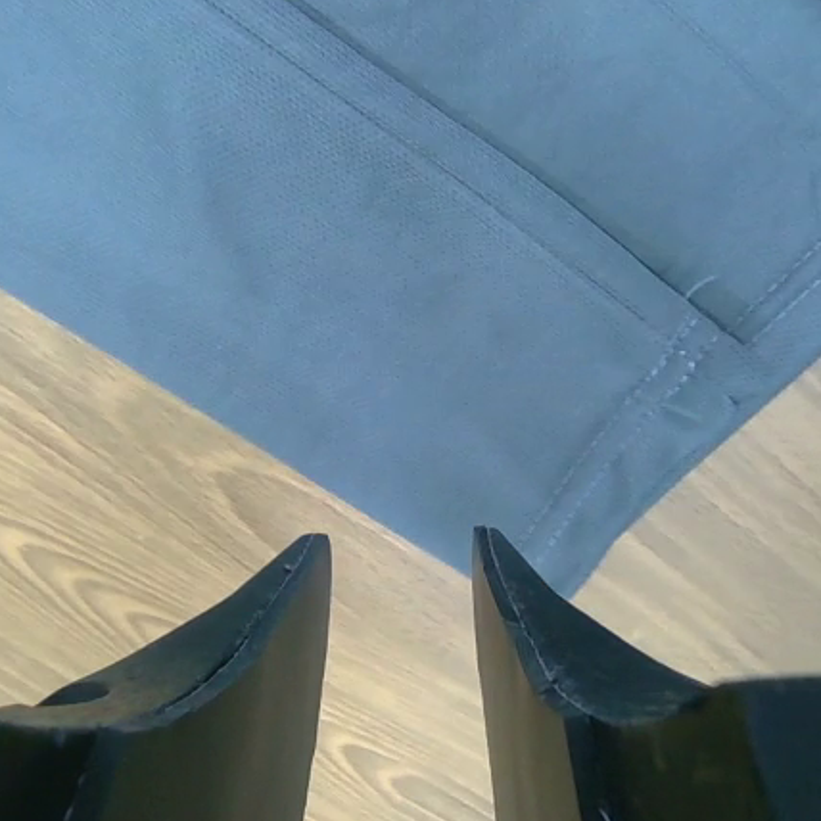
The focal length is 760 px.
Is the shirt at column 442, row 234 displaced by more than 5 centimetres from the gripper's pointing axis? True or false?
False.
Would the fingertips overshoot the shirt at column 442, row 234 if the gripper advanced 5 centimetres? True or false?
False.
